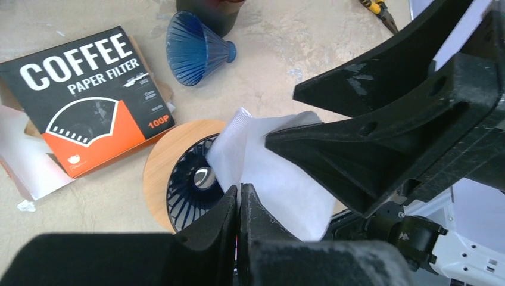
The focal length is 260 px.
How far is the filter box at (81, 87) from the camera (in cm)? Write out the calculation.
Physical size ≈ 13.4 cm
Edges: (60, 45), (116, 156)
Size in the image = √((116 − 60)² + (156 − 45)²) = 124 px
Depth = focal length × physical size / size in the image = 260 × 13.4 / 124 = 28.1 cm
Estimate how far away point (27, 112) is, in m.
0.265
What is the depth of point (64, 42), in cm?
31.9
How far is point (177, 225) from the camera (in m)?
0.218
